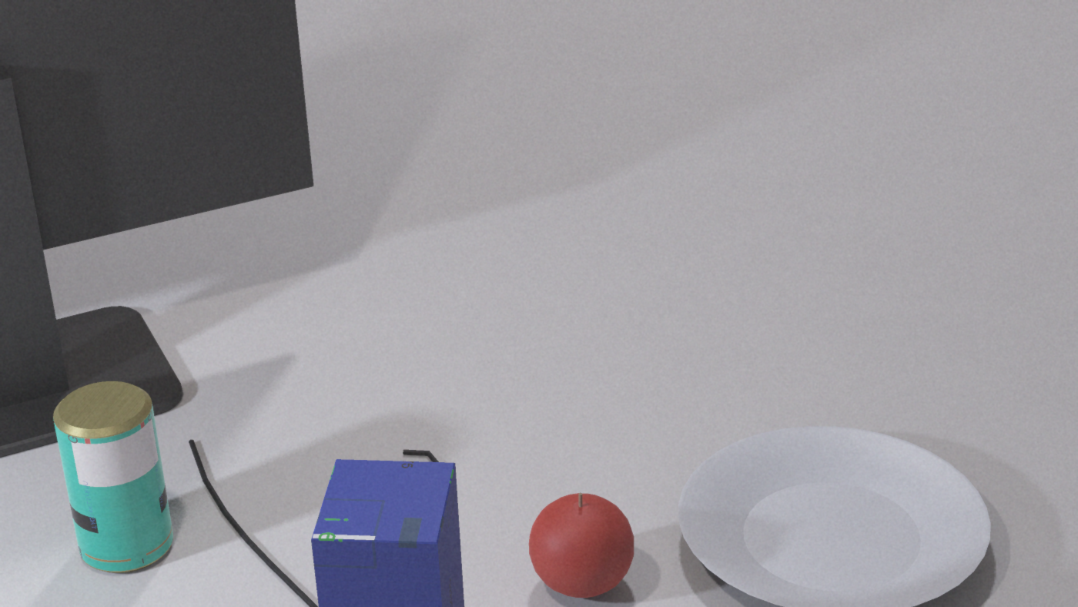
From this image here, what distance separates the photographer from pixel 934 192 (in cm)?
177.6

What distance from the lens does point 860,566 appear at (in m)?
1.30

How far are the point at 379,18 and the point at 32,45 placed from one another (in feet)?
2.68

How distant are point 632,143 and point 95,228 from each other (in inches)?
23.64

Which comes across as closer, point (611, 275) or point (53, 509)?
point (53, 509)

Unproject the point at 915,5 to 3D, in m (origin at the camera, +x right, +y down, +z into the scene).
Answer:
(0.429, -0.340, 2.167)

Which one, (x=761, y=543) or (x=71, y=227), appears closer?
(x=761, y=543)

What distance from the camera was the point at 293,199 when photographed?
5.911 feet

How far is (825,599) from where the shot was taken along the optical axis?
1.26 metres

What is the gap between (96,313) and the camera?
1611mm

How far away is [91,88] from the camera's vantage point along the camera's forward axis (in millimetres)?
1431

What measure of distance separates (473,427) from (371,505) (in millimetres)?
403

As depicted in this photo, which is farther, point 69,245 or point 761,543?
point 69,245

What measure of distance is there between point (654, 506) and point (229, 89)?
0.46 m

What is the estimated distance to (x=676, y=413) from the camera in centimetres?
147.5

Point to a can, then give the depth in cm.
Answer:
(114, 476), 128.0 cm

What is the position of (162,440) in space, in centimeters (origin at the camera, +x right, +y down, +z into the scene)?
(-29.0, 10.5, 146.4)

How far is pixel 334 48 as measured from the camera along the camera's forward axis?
210.9 centimetres
